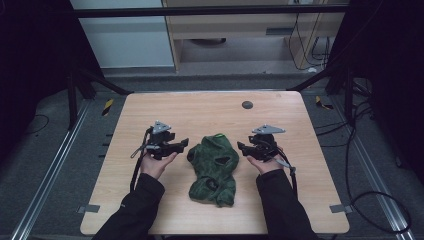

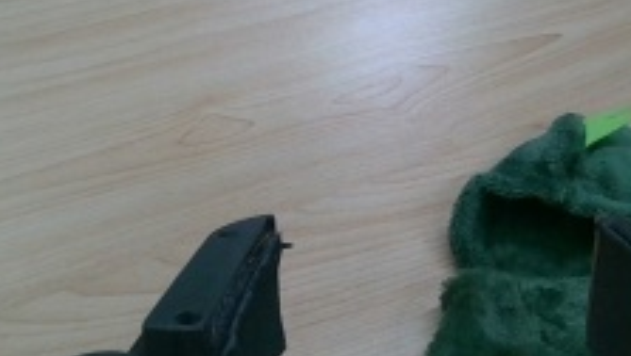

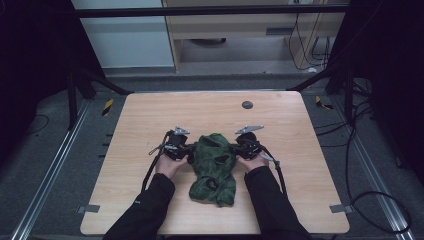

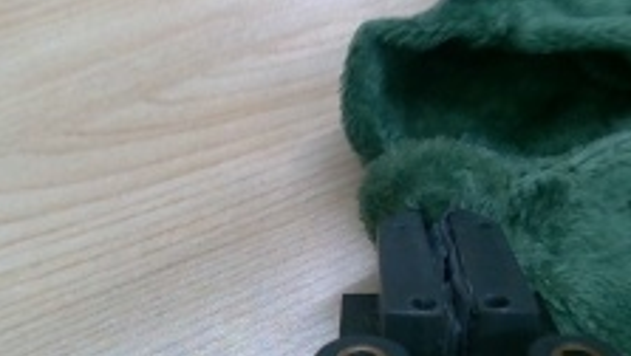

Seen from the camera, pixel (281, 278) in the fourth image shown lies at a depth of 5.7 inches.
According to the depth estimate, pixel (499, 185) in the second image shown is 8.4 inches from the camera.
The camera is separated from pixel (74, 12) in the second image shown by 12.2 inches.
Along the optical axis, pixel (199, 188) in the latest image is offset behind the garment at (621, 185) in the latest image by 1.5 inches.
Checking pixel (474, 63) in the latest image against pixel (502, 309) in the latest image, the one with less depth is pixel (502, 309) in the latest image.
